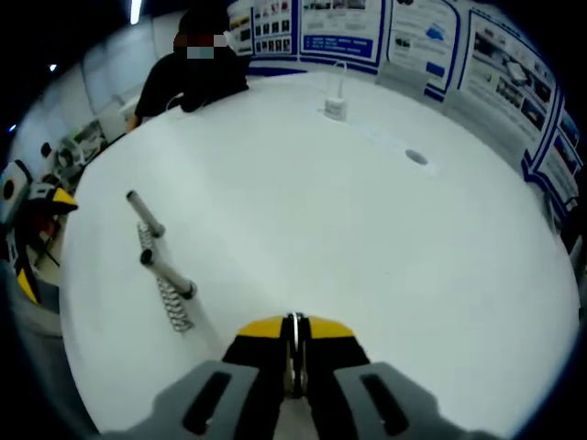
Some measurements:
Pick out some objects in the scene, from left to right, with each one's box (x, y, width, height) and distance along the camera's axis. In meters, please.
1. metal rod: [127, 190, 38, 47]; 0.157 m
2. metal spring: [138, 222, 56, 111]; 0.116 m
3. metal rod: [140, 249, 57, 50]; 0.085 m
4. white cylindrical object: [324, 97, 23, 25]; 0.297 m

